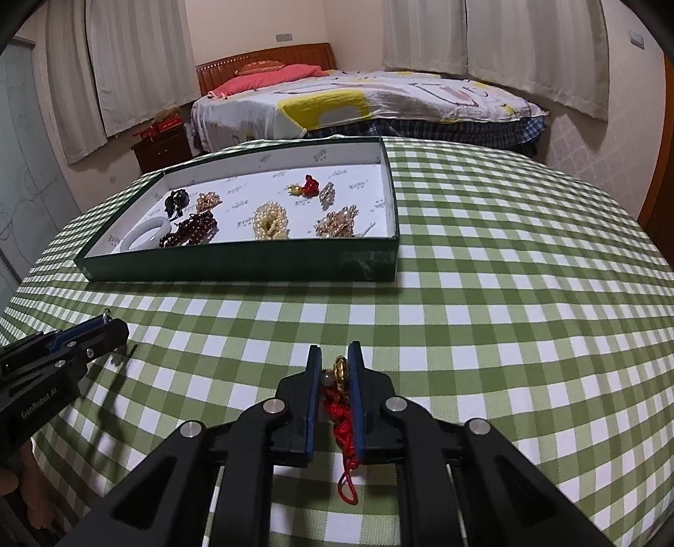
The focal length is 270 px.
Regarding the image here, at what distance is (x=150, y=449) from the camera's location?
3.81 inches

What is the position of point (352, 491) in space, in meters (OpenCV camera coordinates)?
(0.007, 0.090, 0.085)

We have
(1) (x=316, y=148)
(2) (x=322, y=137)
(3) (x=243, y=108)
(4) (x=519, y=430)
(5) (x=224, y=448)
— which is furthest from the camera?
(3) (x=243, y=108)

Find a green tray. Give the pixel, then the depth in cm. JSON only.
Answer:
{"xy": [239, 261], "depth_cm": 17.0}

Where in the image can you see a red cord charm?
(339, 408)

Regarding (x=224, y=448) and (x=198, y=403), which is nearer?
(x=224, y=448)

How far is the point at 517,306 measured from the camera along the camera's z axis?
0.477 ft

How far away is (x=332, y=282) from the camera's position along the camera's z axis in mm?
176

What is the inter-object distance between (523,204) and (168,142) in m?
2.266

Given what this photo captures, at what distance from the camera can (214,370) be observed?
13.4cm

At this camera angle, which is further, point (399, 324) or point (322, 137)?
point (322, 137)

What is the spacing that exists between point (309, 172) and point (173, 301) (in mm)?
214

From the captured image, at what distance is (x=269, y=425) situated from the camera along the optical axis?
6.7 centimetres

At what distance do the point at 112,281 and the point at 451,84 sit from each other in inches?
53.26

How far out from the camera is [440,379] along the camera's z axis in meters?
0.120

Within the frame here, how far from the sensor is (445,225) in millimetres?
212

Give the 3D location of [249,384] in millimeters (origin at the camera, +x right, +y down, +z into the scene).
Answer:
(-46, 57, 128)

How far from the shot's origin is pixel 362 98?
21.30 inches

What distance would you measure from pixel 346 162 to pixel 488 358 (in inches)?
10.80
